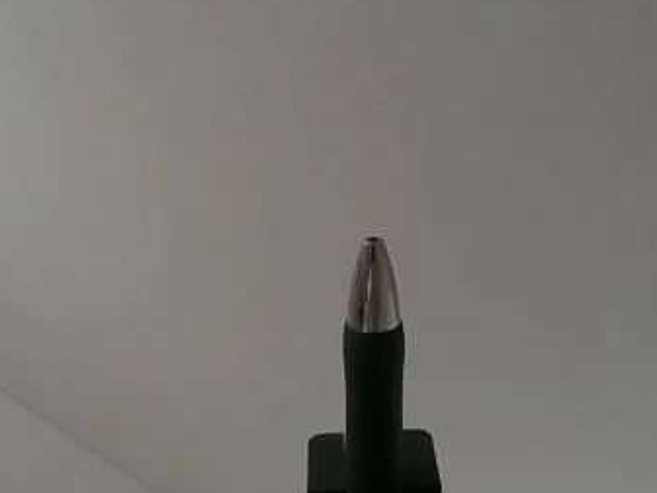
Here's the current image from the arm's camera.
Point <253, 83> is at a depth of 307mm.
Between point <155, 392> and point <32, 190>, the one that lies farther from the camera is point <155, 392>.
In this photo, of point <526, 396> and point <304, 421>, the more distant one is point <304, 421>.
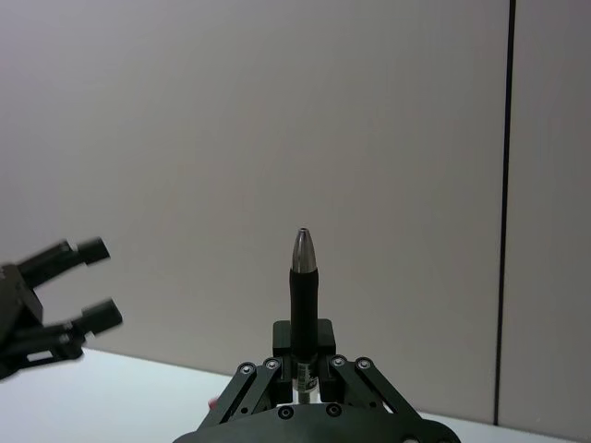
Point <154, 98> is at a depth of 417mm.
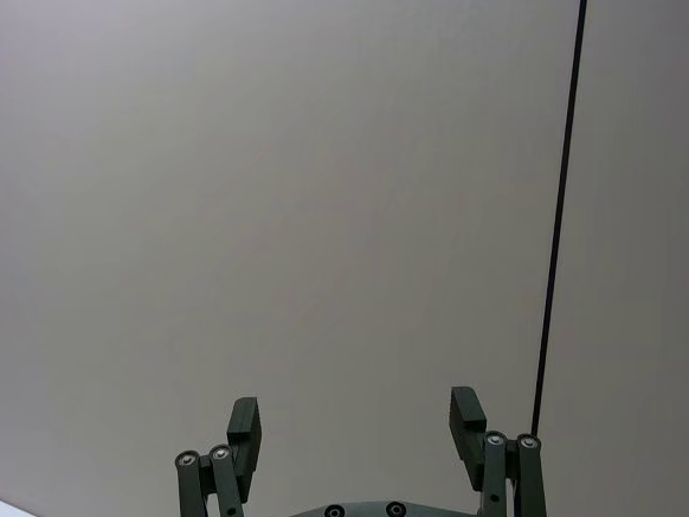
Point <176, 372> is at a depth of 441mm.
